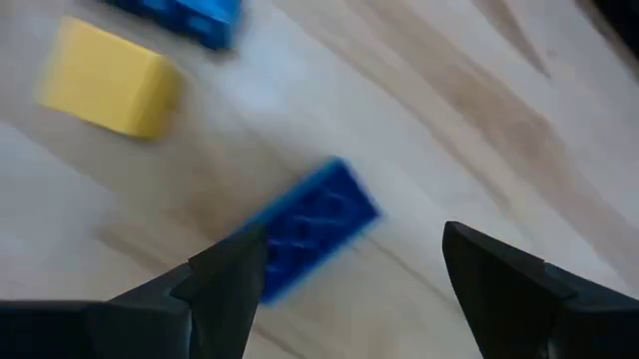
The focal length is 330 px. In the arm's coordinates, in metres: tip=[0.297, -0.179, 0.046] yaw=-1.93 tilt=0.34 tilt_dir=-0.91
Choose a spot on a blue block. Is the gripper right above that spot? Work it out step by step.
Blue block: pixel (315, 224)
Spot straight below the gripper: (338, 221)
Offset right in the picture ≈ -0.009 m
Offset up in the picture ≈ -0.001 m
Picture right, in the arm's axes = (cos(yaw), sin(yaw)) = (cos(-1.93), sin(-1.93)) = (-0.352, -0.936)
Picture up, in the arm's axes = (-sin(yaw), cos(yaw)) = (0.936, -0.352)
Move = offset right × picture right + offset up × picture up = -0.009 × (-0.352, -0.936) + (-0.001) × (0.936, -0.352) = (0.002, 0.009) m
Target = tip + move = (0.297, -0.179) + (0.002, 0.009) = (0.299, -0.170) m
Distance to move = √(0.002² + 0.009²) = 0.009 m
Lined up (within 0.02 m)? 0.009 < 0.02, so yes
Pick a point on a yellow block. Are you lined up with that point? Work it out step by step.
Yellow block: pixel (108, 77)
Spot straight below the gripper: (338, 221)
Offset right in the picture ≈ -0.080 m
Offset up in the picture ≈ 0.053 m
Picture right, in the arm's axes = (cos(yaw), sin(yaw)) = (cos(-1.93), sin(-1.93)) = (-0.352, -0.936)
Picture up, in the arm's axes = (-sin(yaw), cos(yaw)) = (0.936, -0.352)
Move = offset right × picture right + offset up × picture up = -0.080 × (-0.352, -0.936) + 0.053 × (0.936, -0.352) = (0.078, 0.056) m
Target = tip + move = (0.297, -0.179) + (0.078, 0.056) = (0.375, -0.123) m
Distance to move = √(0.078² + 0.056²) = 0.096 m
Lined up (within 0.02 m)? 0.096 ≥ 0.02, so no
